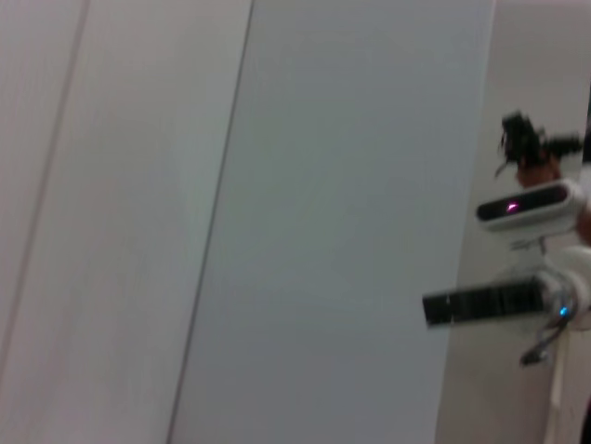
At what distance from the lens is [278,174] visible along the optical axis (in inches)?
36.33

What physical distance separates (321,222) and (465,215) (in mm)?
220

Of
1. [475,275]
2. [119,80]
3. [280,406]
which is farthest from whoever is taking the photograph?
[475,275]

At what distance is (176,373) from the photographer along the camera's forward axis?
2.828 feet

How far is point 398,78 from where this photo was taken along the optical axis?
3.022ft

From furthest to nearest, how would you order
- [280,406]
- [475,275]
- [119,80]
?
[475,275]
[280,406]
[119,80]

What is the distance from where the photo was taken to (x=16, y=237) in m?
0.53

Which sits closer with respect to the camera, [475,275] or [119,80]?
[119,80]

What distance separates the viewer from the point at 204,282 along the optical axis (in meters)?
0.91

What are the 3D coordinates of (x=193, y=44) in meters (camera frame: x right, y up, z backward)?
(-0.146, 0.255, -0.816)

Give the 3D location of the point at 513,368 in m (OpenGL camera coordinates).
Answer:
(0.700, -0.470, -1.843)

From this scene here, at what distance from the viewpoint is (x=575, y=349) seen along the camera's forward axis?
1.80 m

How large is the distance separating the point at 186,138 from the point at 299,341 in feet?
1.15

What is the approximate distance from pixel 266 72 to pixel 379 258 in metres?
0.37

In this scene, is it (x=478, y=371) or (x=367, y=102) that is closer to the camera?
(x=367, y=102)

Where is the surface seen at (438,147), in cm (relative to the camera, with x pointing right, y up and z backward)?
(22.3, 11.7, -89.2)

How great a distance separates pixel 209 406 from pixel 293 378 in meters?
0.14

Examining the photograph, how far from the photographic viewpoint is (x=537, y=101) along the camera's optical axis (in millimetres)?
1854

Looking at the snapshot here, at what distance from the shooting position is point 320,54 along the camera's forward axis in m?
0.95

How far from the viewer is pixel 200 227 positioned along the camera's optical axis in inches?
34.98

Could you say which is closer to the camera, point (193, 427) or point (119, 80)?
point (119, 80)

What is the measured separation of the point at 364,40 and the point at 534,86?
1.13 metres

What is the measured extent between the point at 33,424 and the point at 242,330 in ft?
1.19
